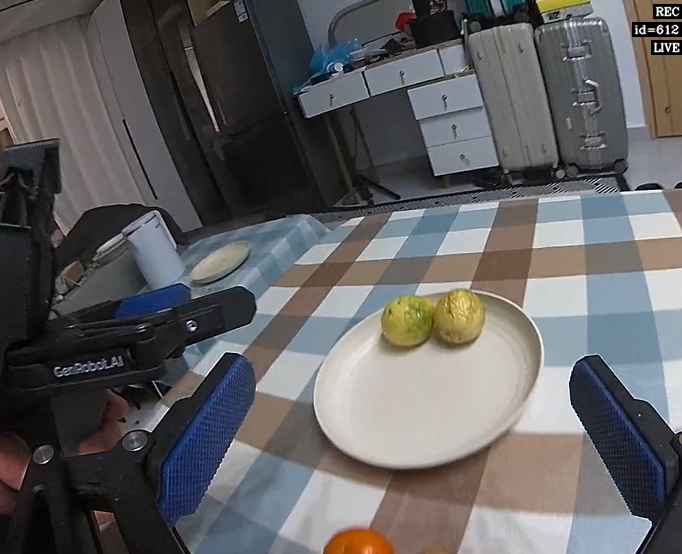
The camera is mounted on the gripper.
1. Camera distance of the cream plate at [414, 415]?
0.29 m
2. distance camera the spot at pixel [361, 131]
2.38 m
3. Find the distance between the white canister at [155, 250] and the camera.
1.13 m
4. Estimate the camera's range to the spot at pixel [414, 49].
1.67 m
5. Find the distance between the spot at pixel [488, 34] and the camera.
1.35 m
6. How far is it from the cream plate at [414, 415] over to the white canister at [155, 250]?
1.08 m
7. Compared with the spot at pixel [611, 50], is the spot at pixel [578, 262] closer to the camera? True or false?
true
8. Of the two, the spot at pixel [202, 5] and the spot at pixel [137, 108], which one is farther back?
the spot at pixel [137, 108]
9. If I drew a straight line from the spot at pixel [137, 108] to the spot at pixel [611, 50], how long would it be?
3.34 m
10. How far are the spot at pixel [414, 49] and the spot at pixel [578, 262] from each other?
1.74 m
